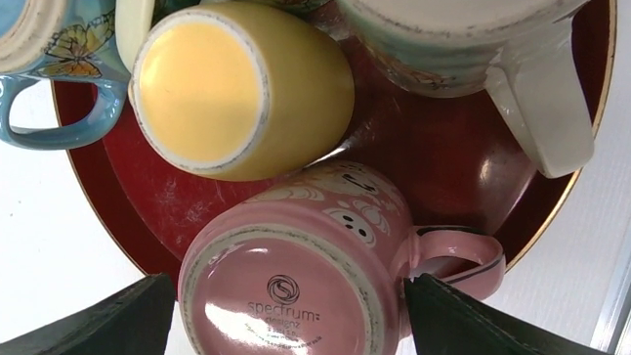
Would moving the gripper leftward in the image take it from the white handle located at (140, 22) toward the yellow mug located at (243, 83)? No.
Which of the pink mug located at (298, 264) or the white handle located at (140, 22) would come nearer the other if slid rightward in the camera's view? The white handle.
